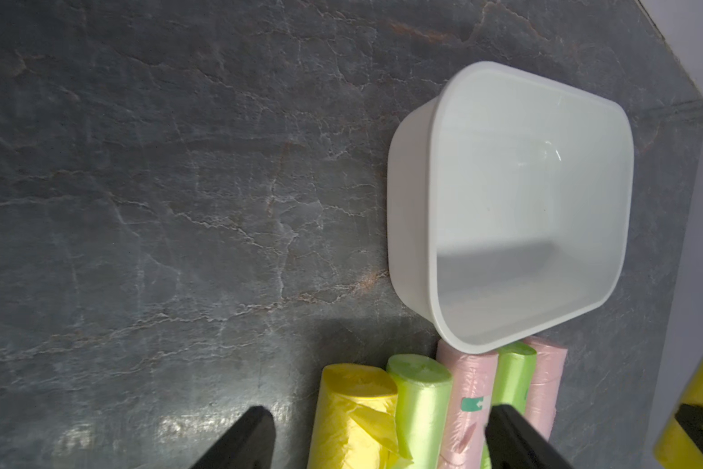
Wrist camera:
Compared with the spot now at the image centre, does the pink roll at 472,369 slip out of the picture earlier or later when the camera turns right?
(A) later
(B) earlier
(A)
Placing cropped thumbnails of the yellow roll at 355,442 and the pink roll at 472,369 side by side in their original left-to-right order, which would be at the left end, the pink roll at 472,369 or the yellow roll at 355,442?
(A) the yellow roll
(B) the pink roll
(A)
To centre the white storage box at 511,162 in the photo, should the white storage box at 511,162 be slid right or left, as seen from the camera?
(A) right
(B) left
(B)
